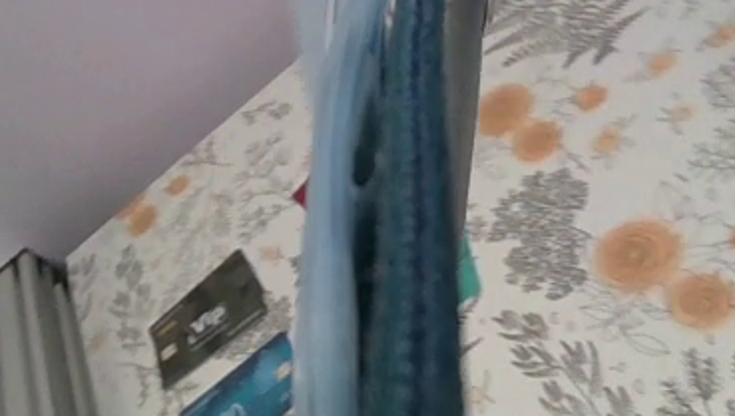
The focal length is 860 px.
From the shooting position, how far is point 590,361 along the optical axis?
0.401 metres

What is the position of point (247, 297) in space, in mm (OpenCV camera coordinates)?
(-77, 58, 552)

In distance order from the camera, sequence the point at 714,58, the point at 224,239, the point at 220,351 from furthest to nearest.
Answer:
the point at 224,239
the point at 220,351
the point at 714,58

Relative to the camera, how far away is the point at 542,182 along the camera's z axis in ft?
1.573

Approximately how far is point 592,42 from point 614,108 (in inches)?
2.31

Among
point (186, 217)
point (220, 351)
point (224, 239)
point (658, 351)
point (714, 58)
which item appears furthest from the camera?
point (186, 217)

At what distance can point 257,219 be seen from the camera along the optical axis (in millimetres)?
593

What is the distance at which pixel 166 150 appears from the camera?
28.80 inches

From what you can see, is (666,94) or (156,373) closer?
(666,94)

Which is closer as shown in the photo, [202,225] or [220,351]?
[220,351]

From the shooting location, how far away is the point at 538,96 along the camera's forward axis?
1.705 ft

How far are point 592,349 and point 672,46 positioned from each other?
19.0 centimetres

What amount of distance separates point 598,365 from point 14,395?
1.420ft

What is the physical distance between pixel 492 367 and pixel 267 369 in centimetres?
14.5

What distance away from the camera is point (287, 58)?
28.74 inches

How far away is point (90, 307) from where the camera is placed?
0.639 metres

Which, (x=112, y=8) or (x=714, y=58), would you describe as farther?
(x=112, y=8)

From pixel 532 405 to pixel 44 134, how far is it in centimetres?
46.3

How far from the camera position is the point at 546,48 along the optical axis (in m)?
0.539

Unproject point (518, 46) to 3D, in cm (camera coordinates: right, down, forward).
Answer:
(9.8, -10.4, 55.4)

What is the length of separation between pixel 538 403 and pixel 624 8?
10.12 inches

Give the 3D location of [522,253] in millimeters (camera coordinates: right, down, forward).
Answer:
(82, 24, 457)

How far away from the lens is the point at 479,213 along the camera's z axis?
0.489 m
